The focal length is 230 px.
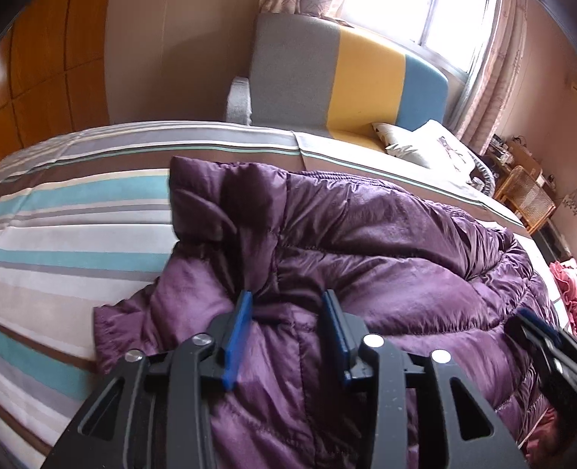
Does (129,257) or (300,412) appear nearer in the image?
(300,412)

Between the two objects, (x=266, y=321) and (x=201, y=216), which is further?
(x=201, y=216)

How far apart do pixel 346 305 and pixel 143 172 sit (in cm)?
26.2

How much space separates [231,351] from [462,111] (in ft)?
6.025

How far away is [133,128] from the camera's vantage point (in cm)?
30.8

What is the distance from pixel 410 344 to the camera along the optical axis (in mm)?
97

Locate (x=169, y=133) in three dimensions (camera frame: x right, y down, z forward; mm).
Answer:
(-183, -157, 303)

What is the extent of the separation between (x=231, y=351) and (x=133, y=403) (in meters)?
0.039

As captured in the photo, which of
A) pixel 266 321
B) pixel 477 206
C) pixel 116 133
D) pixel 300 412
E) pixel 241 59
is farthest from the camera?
pixel 241 59

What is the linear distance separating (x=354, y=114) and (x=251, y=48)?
1.721 ft

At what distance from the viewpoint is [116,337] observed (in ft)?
0.297

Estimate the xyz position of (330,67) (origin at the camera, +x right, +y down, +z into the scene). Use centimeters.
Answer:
(17.5, -68.7, 77.2)

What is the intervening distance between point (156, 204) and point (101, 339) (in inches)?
5.86

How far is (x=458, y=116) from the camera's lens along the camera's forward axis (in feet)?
3.765

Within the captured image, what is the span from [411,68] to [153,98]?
1286mm

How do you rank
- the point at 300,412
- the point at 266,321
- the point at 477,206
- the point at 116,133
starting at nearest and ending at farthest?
the point at 300,412 < the point at 266,321 < the point at 116,133 < the point at 477,206

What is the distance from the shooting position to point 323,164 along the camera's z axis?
31.0 cm

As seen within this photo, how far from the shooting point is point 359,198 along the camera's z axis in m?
0.142

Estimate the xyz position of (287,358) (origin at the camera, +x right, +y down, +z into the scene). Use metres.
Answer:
(0.000, 0.053, 0.090)

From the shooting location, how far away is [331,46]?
71.6 cm

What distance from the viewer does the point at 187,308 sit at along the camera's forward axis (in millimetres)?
104

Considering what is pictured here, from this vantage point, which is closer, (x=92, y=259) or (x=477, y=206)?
(x=92, y=259)

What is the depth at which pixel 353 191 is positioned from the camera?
14.4 centimetres
